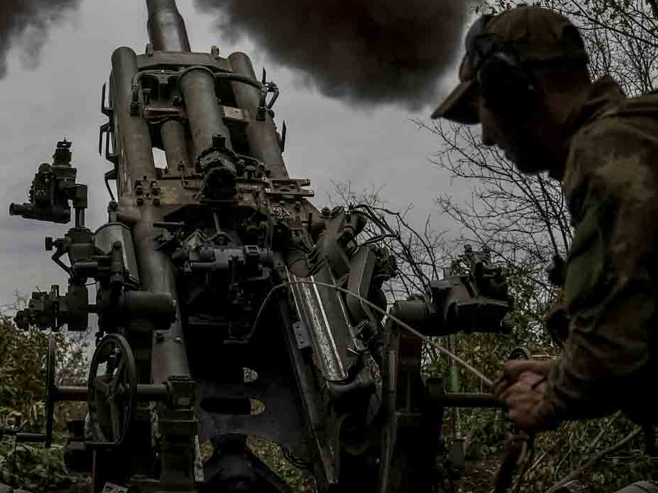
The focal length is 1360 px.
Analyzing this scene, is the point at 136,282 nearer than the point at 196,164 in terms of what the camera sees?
Yes

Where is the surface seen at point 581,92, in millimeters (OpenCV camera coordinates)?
(560, -344, 3080)

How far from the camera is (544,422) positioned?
2896 millimetres

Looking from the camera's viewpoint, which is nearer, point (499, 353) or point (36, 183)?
point (36, 183)

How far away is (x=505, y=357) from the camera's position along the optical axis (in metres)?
11.0

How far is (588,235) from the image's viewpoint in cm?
277

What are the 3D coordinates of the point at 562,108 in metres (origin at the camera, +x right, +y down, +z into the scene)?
(0.52, -0.31, 3.07)

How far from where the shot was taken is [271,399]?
27.2ft

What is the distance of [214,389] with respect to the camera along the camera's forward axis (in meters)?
8.23

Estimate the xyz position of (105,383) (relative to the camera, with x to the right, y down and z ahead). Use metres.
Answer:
(-1.17, 0.72, 7.09)

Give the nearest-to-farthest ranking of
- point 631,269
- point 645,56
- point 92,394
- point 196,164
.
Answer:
1. point 631,269
2. point 92,394
3. point 196,164
4. point 645,56

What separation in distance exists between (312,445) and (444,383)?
0.95 m

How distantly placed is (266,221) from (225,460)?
1.45 meters

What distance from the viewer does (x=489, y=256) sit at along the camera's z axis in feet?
23.6

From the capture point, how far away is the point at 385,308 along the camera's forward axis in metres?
7.90

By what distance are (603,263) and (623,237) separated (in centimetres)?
6

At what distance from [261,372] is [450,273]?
67.7 inches

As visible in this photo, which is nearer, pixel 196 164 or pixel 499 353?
pixel 196 164

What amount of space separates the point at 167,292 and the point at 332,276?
3.21 ft

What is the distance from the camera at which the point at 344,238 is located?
813 centimetres

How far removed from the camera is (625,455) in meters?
9.35

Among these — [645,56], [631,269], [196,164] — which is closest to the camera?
[631,269]

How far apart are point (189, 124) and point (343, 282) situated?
204 cm
